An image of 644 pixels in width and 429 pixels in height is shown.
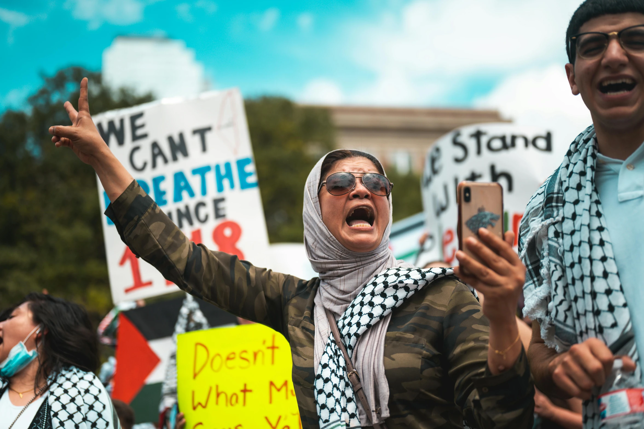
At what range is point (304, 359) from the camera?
1973mm

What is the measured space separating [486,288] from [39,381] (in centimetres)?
236

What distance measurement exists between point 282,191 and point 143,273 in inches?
663

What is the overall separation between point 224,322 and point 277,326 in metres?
3.11

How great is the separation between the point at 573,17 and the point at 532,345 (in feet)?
2.82

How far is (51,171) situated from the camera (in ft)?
56.5

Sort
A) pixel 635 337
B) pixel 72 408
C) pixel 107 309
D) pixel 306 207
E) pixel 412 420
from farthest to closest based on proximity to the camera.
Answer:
pixel 107 309, pixel 72 408, pixel 306 207, pixel 412 420, pixel 635 337

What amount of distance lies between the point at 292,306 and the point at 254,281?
155mm

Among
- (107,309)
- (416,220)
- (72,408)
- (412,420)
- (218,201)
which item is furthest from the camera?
(107,309)

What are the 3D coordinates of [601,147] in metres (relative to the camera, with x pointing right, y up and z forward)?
(0.72, 0.17, 1.66)

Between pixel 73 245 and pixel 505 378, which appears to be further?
pixel 73 245

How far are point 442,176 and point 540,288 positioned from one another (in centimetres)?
391

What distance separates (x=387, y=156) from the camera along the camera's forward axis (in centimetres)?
4750

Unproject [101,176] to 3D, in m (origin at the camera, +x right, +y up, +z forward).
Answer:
(-0.69, 0.12, 2.02)

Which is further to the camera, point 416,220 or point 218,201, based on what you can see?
point 416,220

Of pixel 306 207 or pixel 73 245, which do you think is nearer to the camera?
pixel 306 207

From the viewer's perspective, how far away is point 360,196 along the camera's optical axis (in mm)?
2172

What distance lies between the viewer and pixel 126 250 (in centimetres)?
483

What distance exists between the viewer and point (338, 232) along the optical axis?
7.05 ft

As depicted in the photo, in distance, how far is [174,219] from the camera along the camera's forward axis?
4.94m

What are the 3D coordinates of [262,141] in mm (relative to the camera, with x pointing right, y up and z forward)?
(-2137, 2634, 23281)

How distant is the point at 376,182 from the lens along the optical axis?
2193 mm

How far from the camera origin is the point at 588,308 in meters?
1.50
